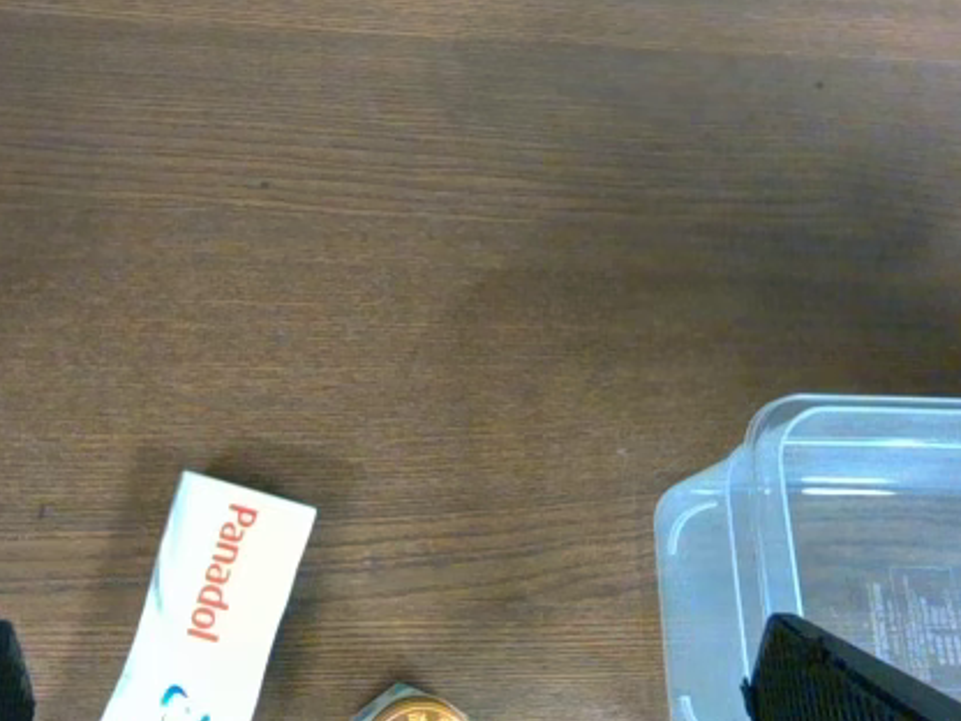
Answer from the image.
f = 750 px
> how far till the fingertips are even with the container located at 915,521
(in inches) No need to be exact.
8 in more.
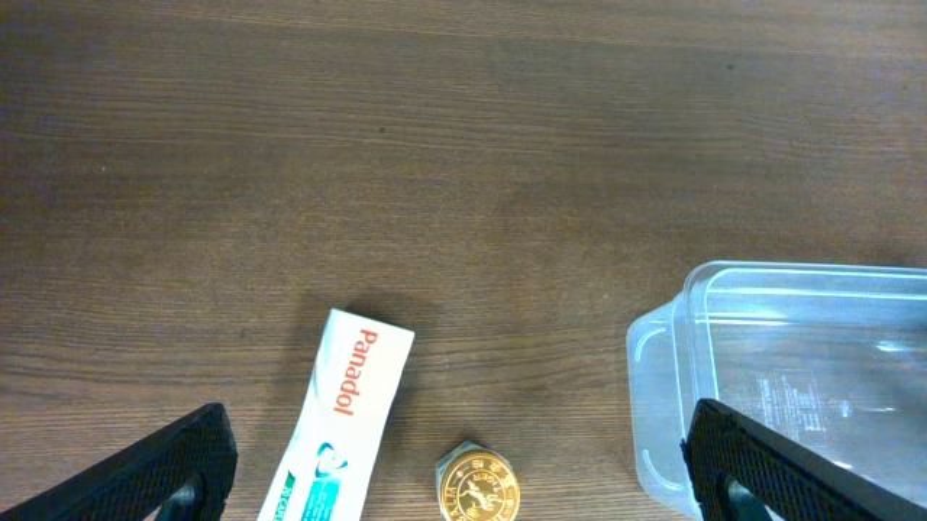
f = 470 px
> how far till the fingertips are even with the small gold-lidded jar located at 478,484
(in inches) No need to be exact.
3 in more.
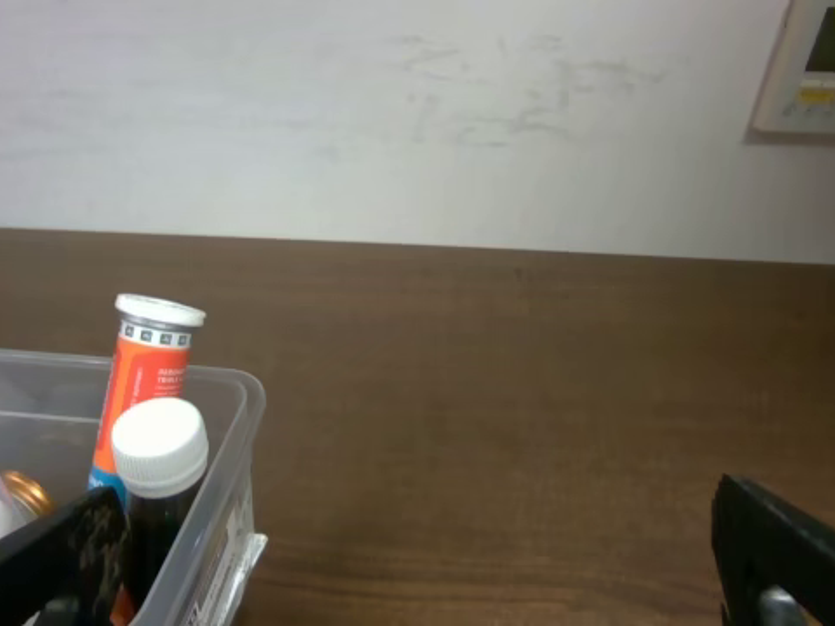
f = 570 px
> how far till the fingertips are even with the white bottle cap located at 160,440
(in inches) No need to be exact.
3 in more.
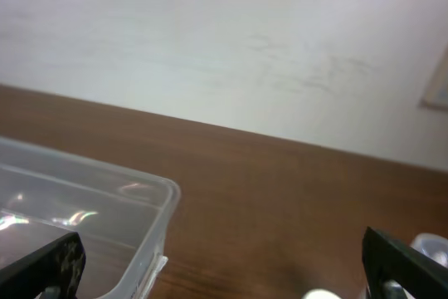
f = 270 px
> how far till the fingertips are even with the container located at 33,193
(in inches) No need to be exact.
7 in more.
